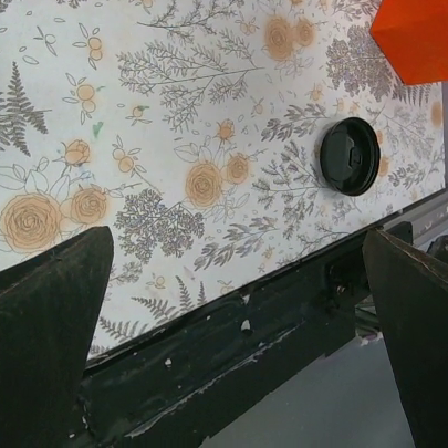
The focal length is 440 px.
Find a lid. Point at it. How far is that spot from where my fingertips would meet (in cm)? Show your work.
Where the fingertips would meet: at (238, 239), depth ≈ 14.9 cm
Lid: at (351, 154), depth ≈ 51.9 cm
Ahead = object depth − fingertip depth = 51.9 − 14.9 = 37.0 cm
Right of the fingertips ≈ 13.1 cm
Down from the fingertips ≈ -5.6 cm
Distance = √(ahead² + right² + down²) = √(37.0² + 13.1² + (-5.6)²) = 39.6 cm
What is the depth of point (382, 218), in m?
0.593
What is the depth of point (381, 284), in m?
0.132
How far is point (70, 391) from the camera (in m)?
0.115
